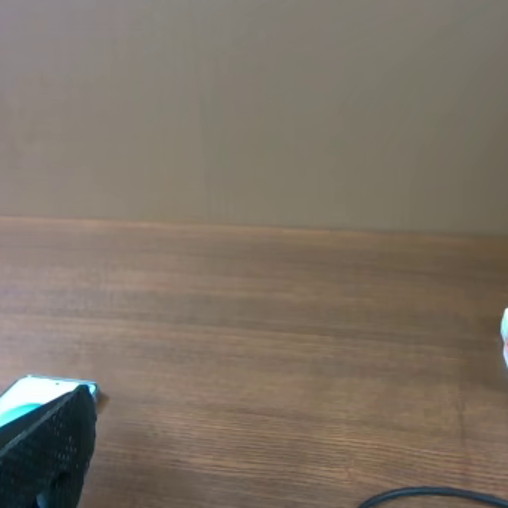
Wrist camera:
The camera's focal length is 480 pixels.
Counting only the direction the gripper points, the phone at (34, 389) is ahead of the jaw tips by 20 centimetres.
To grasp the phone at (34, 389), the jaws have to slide left.
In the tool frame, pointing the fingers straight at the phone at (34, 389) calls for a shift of 22 centimetres to the left and 18 centimetres down.
